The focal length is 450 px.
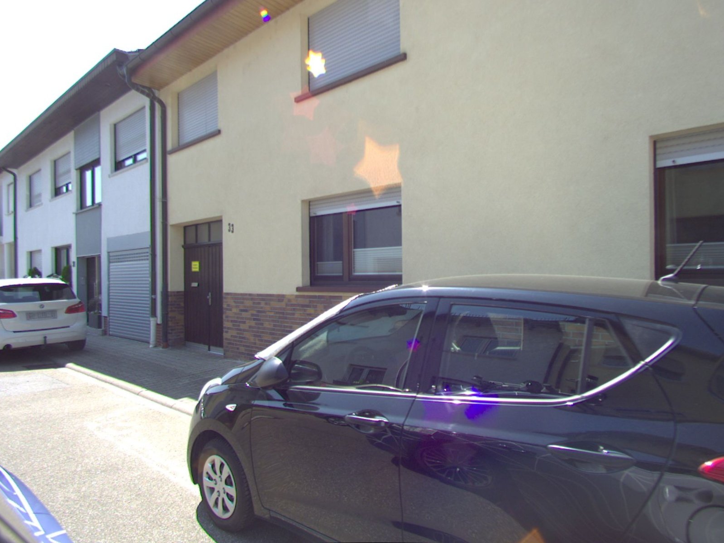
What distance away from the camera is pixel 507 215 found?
15.0ft

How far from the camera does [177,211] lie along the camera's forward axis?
376 inches

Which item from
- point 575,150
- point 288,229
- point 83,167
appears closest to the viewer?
point 575,150

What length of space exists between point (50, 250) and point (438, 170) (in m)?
15.5

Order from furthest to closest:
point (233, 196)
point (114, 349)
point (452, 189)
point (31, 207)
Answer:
1. point (31, 207)
2. point (114, 349)
3. point (233, 196)
4. point (452, 189)

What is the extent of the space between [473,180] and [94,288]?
40.6ft

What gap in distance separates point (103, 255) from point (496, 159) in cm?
1124

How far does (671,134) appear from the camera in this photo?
3.74 meters

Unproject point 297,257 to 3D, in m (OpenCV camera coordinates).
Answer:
(-0.96, -0.21, 6.81)

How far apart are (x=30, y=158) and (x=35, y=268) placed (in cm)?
401

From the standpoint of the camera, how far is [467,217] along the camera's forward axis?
484 centimetres

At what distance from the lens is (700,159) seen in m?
3.60

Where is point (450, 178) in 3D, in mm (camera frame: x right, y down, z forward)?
(988, -1005, 5007)

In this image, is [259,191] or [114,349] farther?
[114,349]

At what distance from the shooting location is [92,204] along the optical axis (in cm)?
1313

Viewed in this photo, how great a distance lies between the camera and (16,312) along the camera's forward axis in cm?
866

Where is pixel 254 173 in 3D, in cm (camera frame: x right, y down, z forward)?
(-179, -160, 761)

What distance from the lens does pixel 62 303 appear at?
921cm

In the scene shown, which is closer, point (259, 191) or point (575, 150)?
point (575, 150)

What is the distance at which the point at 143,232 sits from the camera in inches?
412

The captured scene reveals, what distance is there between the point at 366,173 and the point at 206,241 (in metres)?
5.91

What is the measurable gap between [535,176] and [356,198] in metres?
2.55
